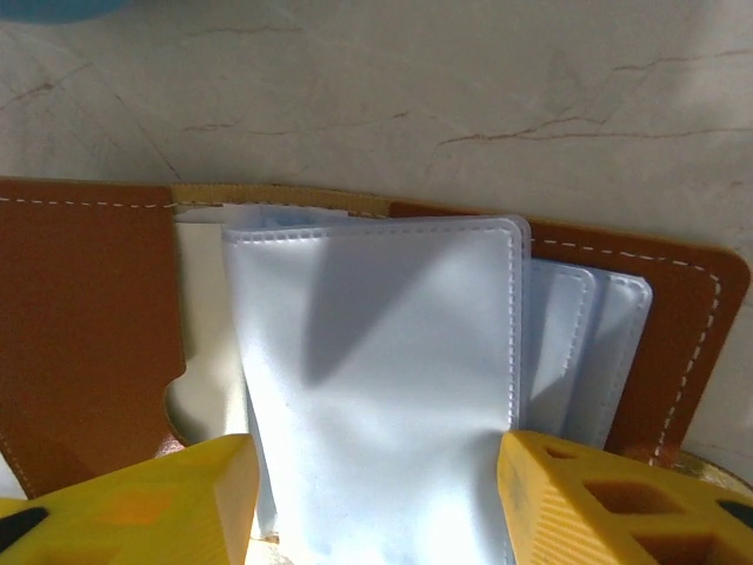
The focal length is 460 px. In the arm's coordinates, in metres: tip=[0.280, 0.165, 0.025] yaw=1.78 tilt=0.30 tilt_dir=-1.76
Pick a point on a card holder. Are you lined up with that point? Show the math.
Card holder: pixel (365, 318)
Going straight down, the gripper lands at: (387, 436)
Error right in the picture ≈ -0.003 m
Error up in the picture ≈ 0.028 m
Picture right, in the arm's axes = (cos(yaw), sin(yaw)) = (cos(1.78), sin(1.78)) = (-0.208, 0.978)
Picture up, in the arm's axes = (-sin(yaw), cos(yaw)) = (-0.978, -0.208)
Move = error right · picture right + error up · picture up = -0.003 · (-0.208, 0.978) + 0.028 · (-0.978, -0.208) = (-0.027, -0.009) m
New position = tip + move = (0.280, 0.165) + (-0.027, -0.009) = (0.253, 0.156) m
Length of the move = √((-0.027)² + (-0.009)²) = 0.028 m
Lined up (within 0.02 m)? 0.028 ≥ 0.02, so no
